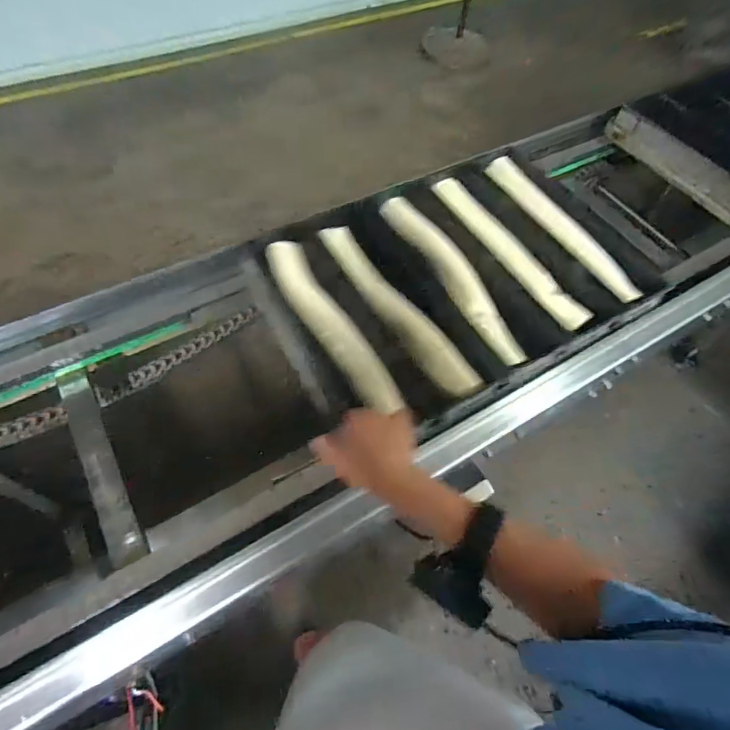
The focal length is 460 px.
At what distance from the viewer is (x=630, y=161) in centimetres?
102.5

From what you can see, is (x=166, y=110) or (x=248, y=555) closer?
(x=248, y=555)

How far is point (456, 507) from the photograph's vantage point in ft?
1.334

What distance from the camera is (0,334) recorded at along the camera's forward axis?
2.325ft

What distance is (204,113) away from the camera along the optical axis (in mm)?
2317

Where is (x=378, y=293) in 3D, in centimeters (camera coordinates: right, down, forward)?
(2.0, -10.5, 67.1)

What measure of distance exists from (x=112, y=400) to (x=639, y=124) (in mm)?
1157

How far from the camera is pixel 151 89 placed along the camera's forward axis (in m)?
2.193

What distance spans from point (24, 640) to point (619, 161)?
1.318 m

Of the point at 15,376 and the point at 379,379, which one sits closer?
the point at 379,379

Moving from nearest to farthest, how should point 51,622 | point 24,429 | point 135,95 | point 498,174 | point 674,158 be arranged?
point 51,622 → point 24,429 → point 498,174 → point 674,158 → point 135,95

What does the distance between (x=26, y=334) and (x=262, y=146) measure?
2.101m

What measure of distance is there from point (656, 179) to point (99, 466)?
1.236 meters

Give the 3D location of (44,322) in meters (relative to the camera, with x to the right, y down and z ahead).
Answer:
(-0.528, -0.070, 0.747)

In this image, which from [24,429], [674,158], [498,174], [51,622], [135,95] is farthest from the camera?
[135,95]

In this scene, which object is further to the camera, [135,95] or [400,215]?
[135,95]

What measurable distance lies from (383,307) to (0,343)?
60.2 centimetres

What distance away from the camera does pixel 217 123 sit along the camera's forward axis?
2369mm

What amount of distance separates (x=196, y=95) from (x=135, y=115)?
0.313 m

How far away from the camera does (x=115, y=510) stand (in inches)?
23.19

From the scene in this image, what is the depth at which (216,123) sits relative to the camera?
2.357 m

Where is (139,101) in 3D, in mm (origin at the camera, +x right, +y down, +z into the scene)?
(-1105, -1290, 2212)

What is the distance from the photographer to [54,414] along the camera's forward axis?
0.726 metres
